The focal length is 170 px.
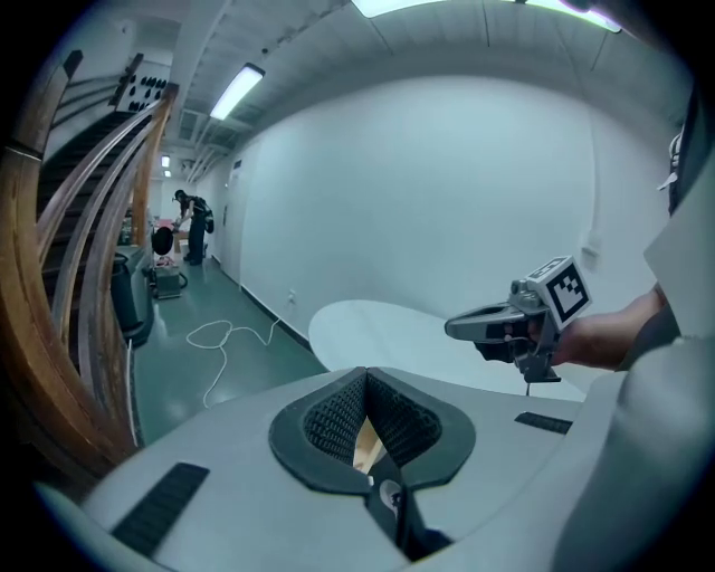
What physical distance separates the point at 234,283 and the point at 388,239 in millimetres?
2454

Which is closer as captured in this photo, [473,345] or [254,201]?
[473,345]

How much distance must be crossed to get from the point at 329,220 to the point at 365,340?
900 mm

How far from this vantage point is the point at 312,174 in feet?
3.783

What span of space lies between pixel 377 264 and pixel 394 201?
365 mm

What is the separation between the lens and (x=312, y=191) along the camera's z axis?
3.827 feet

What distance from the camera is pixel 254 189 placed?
166.4 cm

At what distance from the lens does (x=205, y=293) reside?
171.7cm

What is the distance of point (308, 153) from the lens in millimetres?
1152

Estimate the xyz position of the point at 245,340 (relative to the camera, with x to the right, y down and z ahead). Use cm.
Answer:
(-101.8, 48.1, 127.0)

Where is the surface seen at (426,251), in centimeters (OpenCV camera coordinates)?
(32.5, -16.9, 81.4)

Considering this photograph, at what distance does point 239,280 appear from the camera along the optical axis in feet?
6.851

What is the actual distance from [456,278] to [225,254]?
10.589 feet

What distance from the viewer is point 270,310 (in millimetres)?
1666

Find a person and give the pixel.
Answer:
(197, 223)

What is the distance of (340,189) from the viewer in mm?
1035

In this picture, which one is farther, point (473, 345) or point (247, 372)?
point (247, 372)

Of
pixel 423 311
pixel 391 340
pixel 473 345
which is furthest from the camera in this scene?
pixel 423 311
